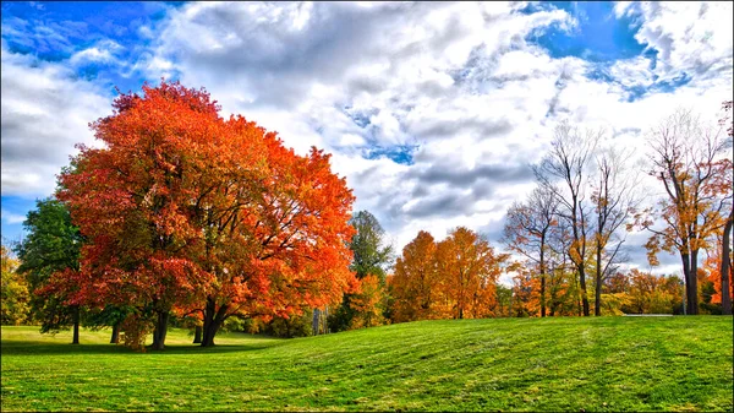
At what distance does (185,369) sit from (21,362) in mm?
5703

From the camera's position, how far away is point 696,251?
77.9ft

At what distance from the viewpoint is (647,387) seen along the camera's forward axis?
755 cm

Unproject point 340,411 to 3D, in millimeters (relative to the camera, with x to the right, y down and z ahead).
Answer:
(-449, 3485, 7648)

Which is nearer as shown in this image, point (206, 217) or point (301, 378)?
point (301, 378)

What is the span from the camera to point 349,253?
2462cm

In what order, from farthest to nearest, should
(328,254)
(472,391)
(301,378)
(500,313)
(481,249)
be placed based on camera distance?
(500,313)
(481,249)
(328,254)
(301,378)
(472,391)

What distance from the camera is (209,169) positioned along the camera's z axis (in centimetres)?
1923

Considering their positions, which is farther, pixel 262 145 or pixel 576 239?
pixel 576 239

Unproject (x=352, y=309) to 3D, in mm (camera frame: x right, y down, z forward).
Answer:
(-1456, 10636, 46406)

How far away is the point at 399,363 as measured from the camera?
11.3 meters

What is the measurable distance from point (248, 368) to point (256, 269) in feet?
25.4

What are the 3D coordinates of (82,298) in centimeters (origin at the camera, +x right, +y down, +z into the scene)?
(-1121, 362, 1767)

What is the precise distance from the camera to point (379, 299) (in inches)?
1785

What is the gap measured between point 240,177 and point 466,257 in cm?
2522

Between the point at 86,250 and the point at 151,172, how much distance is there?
14.3 ft

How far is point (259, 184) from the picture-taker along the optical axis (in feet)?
67.2

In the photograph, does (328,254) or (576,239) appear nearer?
(328,254)

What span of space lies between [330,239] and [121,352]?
10.4m

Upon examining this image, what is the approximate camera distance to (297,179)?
72.2 ft

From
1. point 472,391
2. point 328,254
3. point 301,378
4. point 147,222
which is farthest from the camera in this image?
point 328,254

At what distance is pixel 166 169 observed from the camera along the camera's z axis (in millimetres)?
19453

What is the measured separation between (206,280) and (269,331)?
41.9m
